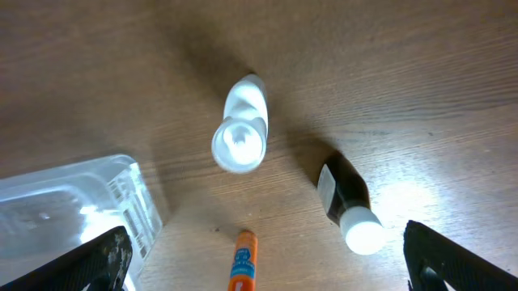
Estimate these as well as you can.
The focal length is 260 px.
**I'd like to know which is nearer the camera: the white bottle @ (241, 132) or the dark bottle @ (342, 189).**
the white bottle

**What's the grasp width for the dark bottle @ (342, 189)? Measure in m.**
0.042 metres

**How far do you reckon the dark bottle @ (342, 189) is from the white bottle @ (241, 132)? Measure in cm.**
12.9 centimetres

